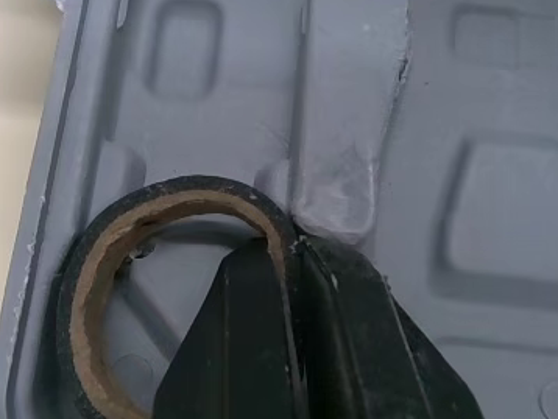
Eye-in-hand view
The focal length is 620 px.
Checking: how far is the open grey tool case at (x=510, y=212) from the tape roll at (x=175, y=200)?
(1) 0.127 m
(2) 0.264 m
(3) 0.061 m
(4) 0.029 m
3
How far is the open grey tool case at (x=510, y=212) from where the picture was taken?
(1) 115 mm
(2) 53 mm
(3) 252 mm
1
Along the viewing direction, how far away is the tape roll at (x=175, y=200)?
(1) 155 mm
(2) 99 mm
2
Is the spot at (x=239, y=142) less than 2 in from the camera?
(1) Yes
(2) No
2
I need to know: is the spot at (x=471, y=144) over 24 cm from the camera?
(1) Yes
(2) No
2
